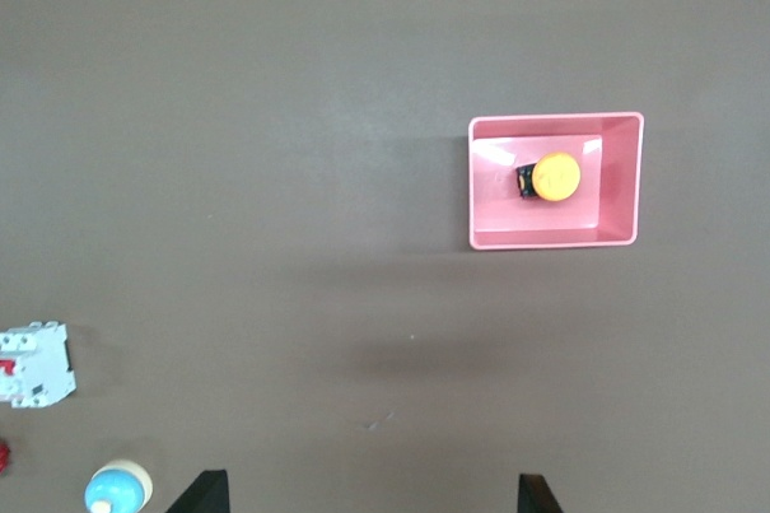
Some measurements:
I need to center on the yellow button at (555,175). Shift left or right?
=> Right.
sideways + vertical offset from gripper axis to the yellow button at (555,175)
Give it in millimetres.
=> 131 mm to the right, then 139 mm up.
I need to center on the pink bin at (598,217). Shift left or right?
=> Right.
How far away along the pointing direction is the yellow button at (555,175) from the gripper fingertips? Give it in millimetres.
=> Approx. 253 mm.
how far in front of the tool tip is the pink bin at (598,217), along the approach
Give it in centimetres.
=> Approx. 33.5 cm.
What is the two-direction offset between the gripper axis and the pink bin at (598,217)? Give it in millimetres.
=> 200 mm to the right, then 111 mm up.
